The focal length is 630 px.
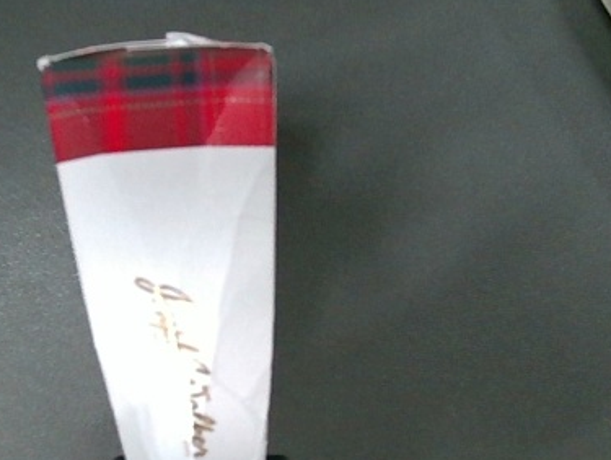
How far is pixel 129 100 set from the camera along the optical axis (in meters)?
0.10

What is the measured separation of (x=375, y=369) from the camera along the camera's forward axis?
217 millimetres

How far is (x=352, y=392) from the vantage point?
0.710 ft

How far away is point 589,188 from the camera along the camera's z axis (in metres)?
0.23

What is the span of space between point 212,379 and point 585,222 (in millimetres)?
163

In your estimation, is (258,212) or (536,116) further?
(536,116)

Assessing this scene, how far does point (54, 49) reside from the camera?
20.2 cm

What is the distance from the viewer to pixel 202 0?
20.8cm

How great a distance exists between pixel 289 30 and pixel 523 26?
0.08 m

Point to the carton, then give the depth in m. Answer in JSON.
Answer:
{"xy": [181, 372], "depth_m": 0.108}

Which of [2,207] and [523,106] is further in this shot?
[523,106]

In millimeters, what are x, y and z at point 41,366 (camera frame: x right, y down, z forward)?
(-89, 46, 202)

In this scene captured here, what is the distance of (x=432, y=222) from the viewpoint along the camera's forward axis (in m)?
0.22

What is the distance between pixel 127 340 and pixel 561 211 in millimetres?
167

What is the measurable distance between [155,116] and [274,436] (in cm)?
14.4

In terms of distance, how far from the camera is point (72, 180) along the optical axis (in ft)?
0.35

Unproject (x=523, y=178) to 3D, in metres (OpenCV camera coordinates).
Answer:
(0.073, -0.017, 0.223)

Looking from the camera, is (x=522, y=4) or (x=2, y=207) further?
(x=522, y=4)
